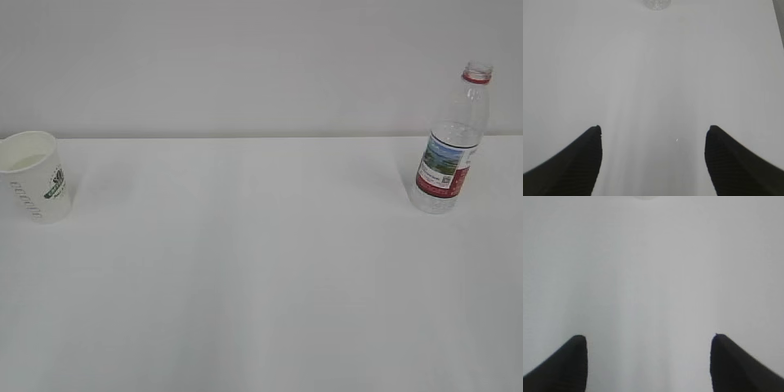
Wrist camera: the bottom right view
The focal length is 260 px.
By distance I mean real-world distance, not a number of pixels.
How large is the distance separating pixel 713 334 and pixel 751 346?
50 mm

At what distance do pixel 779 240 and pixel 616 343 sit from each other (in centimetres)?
29.3

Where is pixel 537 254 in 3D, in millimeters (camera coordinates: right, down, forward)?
(-177, -61, 393)

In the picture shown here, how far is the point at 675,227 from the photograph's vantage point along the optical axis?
42.1cm

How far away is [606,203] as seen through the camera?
43.7cm

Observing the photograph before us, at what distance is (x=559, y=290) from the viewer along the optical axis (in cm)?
36.9

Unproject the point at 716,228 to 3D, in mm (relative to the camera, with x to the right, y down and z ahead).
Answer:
(102, -105, 422)

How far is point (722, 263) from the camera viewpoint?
0.40m

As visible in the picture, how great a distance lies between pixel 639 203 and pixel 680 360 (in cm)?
26.6

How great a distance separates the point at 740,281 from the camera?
0.38m

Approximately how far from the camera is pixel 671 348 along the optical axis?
1.112 feet

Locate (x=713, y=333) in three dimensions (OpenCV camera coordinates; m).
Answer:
(0.078, 0.051, 0.349)

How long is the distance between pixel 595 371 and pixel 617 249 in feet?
0.59

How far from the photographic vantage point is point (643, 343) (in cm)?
34.1

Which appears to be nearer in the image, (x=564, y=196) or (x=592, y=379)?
(x=592, y=379)

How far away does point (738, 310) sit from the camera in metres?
0.36

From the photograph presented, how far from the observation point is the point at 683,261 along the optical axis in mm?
395

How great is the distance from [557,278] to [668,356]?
194 millimetres

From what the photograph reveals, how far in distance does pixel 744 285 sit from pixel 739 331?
0.07 metres
